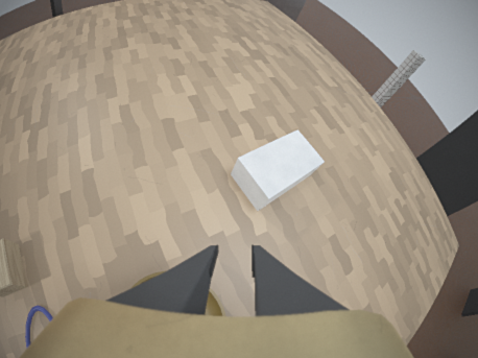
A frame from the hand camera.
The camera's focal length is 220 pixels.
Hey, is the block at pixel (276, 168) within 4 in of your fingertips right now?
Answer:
No.
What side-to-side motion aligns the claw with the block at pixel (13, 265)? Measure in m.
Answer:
0.238 m left.
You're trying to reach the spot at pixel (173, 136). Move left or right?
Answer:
Left.
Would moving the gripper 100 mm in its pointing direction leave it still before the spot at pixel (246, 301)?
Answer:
No.
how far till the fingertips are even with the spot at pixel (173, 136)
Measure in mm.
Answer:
Approximately 176 mm.
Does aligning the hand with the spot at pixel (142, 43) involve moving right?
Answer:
No.
